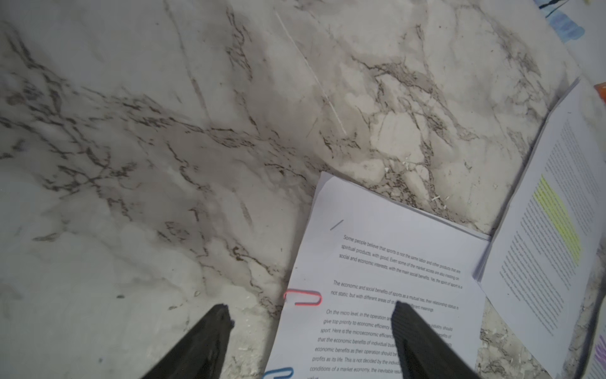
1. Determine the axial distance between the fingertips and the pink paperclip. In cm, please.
approximately 4 cm
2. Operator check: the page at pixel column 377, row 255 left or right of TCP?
right
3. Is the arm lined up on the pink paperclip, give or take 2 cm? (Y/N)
N
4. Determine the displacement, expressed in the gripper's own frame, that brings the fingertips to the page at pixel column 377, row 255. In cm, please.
right: 6 cm; down: 3 cm; forward: 7 cm
